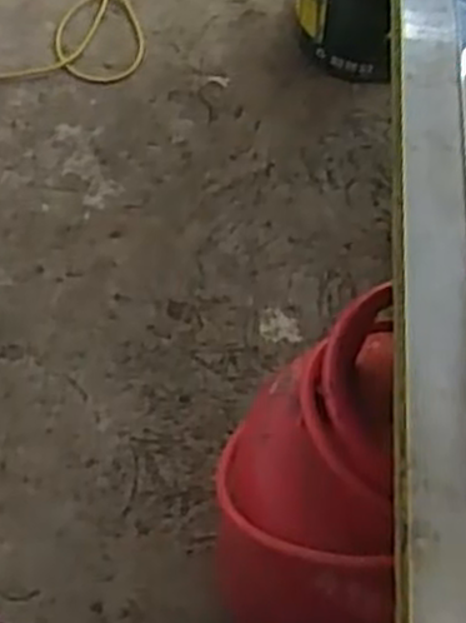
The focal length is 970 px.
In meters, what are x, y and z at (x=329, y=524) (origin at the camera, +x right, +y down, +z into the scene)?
(0.082, 0.182, 0.868)

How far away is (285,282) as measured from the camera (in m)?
1.508

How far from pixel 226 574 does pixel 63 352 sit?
39.5 cm

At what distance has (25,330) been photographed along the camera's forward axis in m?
1.431

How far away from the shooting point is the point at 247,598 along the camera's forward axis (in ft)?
4.032

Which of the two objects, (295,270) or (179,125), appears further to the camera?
(179,125)

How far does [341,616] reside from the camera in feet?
3.851

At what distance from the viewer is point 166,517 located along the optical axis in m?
1.314

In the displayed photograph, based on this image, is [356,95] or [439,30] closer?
[439,30]

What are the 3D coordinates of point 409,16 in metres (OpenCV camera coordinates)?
(0.137, -0.230, 0.749)

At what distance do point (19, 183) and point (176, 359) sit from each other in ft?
1.366

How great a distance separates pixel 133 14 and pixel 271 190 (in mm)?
489

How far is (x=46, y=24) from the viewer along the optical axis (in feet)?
5.703

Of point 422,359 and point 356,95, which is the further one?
point 356,95

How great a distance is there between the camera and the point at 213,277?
1.498 m

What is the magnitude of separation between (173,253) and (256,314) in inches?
6.60

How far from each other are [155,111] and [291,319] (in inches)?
18.75

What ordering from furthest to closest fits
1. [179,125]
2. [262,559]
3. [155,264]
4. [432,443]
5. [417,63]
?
[179,125] > [155,264] > [262,559] > [417,63] > [432,443]

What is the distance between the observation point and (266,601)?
47.81 inches

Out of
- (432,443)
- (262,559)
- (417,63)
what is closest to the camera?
(432,443)

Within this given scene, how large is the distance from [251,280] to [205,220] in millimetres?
131

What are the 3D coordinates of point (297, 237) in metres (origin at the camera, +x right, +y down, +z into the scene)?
(0.103, -0.120, 1.552)

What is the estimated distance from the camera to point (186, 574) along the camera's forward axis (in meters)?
1.273
